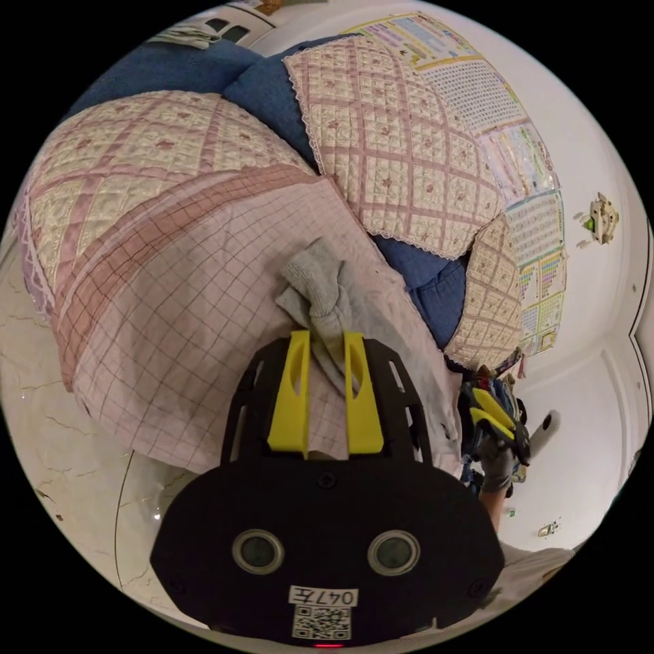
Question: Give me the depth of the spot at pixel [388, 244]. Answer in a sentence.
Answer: The spot at pixel [388, 244] is at a depth of 85.0 centimetres.

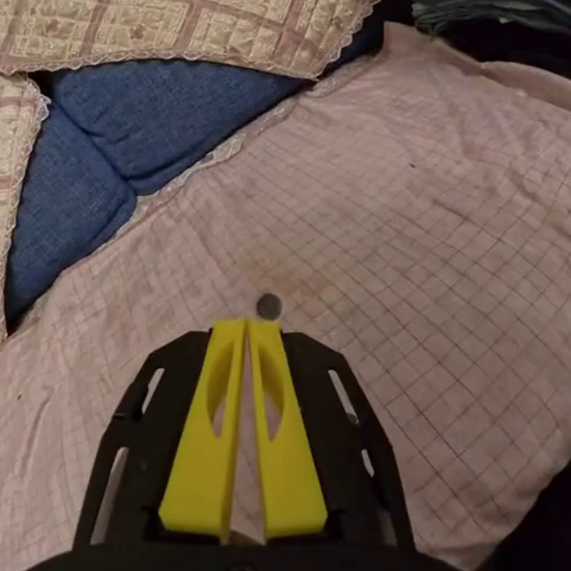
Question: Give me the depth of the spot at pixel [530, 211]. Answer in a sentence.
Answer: The spot at pixel [530, 211] is at a depth of 41.5 centimetres.

